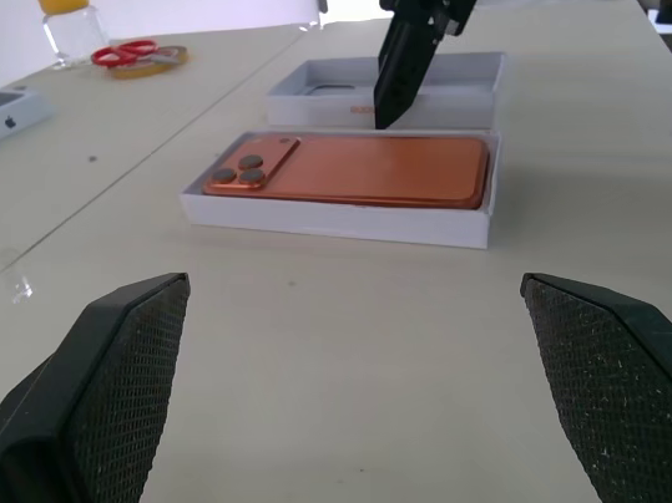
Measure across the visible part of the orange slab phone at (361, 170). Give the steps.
Physical size ~ 15.8 cm
Edge pixels: (217, 167), (487, 173)
Size in pixels = sqrt((487 - 217)**2 + (173 - 167)**2) = 270 px
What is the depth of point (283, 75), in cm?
51.7
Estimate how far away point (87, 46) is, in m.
0.696
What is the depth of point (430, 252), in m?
0.244
